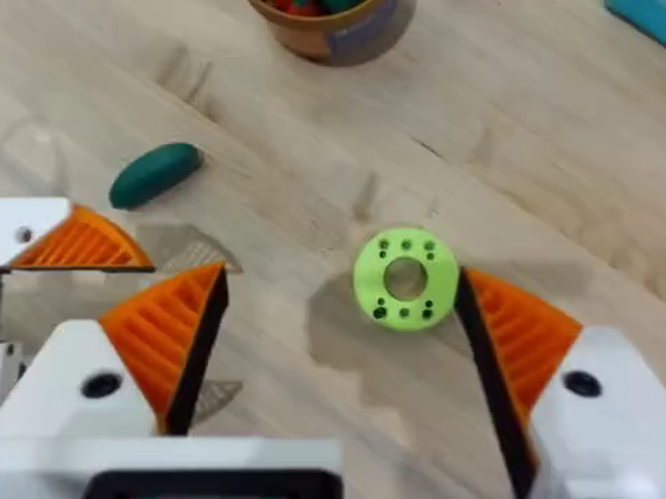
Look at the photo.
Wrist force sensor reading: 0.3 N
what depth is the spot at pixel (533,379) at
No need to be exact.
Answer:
4 inches.
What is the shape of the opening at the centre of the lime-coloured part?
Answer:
The opening at the centre is round.
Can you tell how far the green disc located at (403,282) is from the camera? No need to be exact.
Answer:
17 inches.
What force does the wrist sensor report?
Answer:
0.3 N
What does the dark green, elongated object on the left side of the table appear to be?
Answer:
It appears to be a toy or real vegetable resembling a small cucumber.
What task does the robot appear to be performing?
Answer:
The robot appears to be picking up or placing a light green, ring-shaped part with its gripper.
